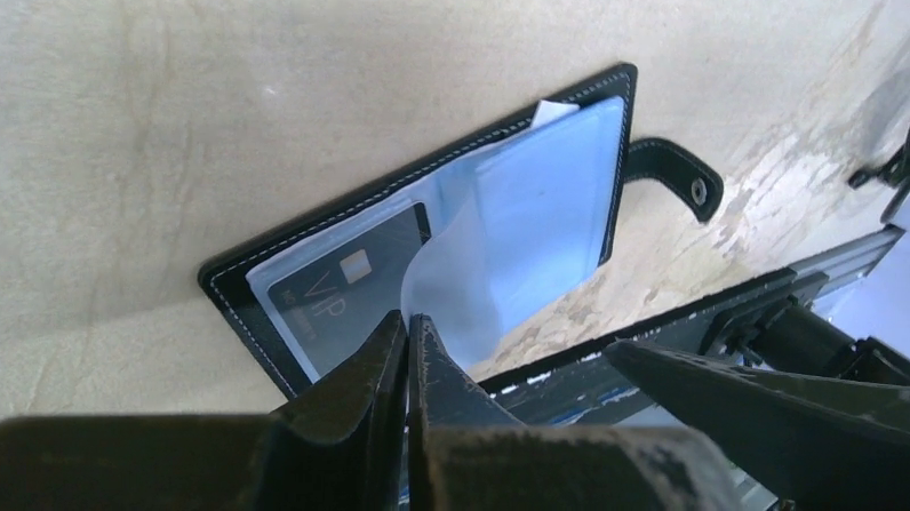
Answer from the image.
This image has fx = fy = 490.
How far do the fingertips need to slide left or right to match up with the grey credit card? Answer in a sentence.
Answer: Centering the tool tip on the grey credit card calls for a sideways translation of 2.5 centimeters left.
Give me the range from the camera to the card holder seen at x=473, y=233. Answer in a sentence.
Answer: Looking through the camera, the card holder seen at x=473, y=233 is about 17.4 centimeters away.
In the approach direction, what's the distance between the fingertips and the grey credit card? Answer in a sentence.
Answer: The grey credit card lies ahead of the gripper tips, along the gripper axis, by 1.0 centimeters.
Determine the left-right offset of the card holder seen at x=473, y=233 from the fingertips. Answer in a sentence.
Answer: Measured sideways from the fingers, the position of the card holder seen at x=473, y=233 is 2.1 centimeters right.
